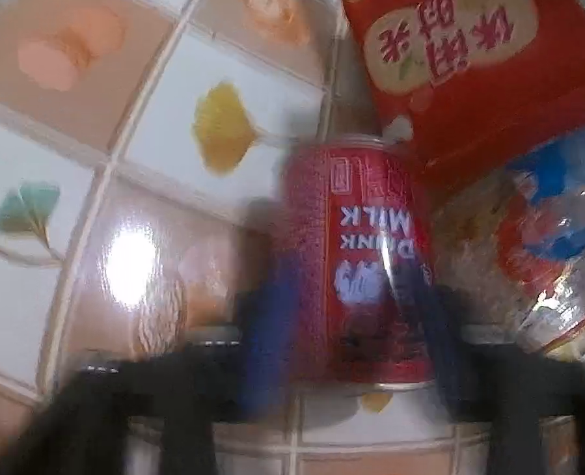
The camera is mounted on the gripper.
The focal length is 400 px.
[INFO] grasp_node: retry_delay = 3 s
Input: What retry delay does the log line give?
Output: The retry delay is 3 s.
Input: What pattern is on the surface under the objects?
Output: It has a grid of white and tan squares, some with leaf designs.
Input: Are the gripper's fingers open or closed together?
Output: The fingers are open, with a gap between them.
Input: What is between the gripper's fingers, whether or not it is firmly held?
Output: A red drink can
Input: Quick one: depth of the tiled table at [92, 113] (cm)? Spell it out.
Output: Sixteen centimetres.
